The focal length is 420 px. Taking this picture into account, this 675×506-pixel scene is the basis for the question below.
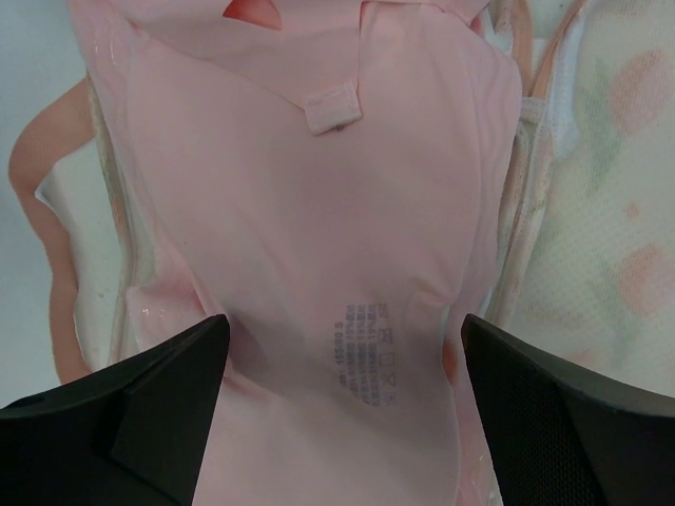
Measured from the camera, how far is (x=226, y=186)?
145 mm

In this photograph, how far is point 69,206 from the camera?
20.8 centimetres

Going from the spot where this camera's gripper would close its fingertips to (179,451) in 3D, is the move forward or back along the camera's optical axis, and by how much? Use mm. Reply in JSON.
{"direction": "back", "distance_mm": 44}

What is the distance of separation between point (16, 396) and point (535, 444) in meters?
0.286

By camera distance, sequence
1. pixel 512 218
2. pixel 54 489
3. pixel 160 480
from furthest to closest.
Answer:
pixel 512 218
pixel 160 480
pixel 54 489

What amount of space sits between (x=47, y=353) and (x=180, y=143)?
0.171m

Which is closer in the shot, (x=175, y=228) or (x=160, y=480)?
(x=160, y=480)

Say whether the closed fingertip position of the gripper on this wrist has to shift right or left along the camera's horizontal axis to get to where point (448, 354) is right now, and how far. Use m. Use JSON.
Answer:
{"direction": "right", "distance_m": 0.036}

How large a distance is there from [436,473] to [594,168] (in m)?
0.130

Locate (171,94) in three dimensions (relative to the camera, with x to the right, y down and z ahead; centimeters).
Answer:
(-5.9, -5.6, 13.9)

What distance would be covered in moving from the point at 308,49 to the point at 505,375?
0.114 meters

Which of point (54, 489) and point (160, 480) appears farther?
point (160, 480)

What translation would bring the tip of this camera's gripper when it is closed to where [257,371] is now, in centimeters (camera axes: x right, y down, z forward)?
(-3.0, 2.2, 0.0)

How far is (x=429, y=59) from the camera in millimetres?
126

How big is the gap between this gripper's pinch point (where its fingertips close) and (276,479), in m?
0.072

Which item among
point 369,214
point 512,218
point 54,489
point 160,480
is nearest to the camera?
point 54,489

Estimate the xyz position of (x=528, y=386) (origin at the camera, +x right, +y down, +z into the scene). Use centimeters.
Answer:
(4.2, 2.9, 9.4)

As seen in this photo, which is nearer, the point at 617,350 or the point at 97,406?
the point at 97,406

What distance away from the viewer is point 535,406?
0.091 metres

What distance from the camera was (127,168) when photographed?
15.1cm

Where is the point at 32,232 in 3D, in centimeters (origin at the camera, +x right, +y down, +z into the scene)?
(-16.6, -1.4, 21.7)

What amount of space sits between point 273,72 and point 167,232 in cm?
6.8

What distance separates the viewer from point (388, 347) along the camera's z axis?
13.6 centimetres

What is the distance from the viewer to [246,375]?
0.499ft

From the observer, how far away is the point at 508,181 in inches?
6.32

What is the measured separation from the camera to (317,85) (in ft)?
0.442

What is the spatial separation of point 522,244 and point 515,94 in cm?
5.9
